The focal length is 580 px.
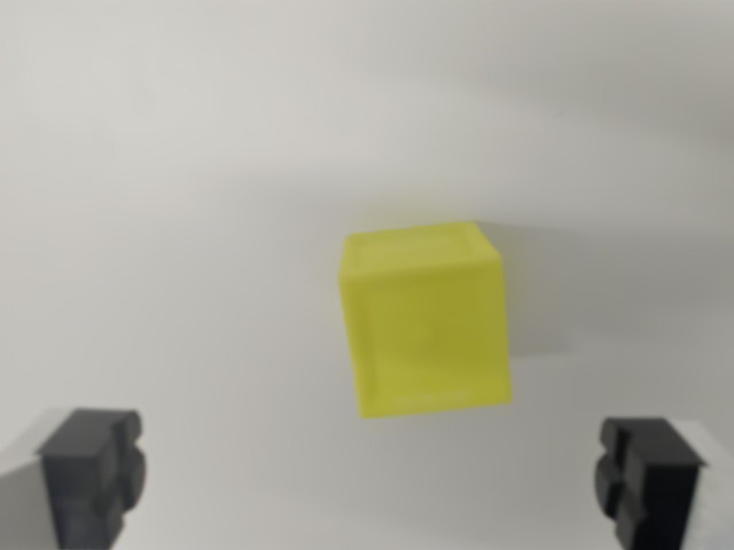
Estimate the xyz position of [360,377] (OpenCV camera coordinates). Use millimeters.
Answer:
(-5, 35, 203)

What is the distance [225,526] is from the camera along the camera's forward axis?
0.281 m

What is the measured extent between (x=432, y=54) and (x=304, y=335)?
0.125 m

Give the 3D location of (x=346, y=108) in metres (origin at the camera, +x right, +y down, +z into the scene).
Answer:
(-0.011, -0.065, 0.225)

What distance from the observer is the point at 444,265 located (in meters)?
0.193

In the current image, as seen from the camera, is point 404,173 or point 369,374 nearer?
point 369,374

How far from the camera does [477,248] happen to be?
203 mm

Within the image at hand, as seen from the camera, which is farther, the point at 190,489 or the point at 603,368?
the point at 190,489

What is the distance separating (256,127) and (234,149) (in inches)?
0.49

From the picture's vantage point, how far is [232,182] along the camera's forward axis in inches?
9.22

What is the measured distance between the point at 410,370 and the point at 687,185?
134mm

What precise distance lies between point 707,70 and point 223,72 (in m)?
0.182

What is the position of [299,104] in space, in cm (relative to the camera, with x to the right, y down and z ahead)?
(-2.9, -6.7, 22.5)

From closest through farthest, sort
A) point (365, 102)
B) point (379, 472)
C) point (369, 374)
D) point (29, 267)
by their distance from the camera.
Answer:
1. point (369, 374)
2. point (365, 102)
3. point (29, 267)
4. point (379, 472)

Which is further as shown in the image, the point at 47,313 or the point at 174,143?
the point at 47,313

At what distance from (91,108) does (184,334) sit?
0.098 metres

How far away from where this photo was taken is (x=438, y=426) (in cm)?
26.4

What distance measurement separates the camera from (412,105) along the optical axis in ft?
0.737

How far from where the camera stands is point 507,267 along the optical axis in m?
0.242

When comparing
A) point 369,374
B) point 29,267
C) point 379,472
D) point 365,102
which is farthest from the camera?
point 379,472

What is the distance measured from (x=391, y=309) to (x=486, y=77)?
0.320 ft

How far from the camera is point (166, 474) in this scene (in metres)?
0.273

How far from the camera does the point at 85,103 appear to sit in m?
0.227
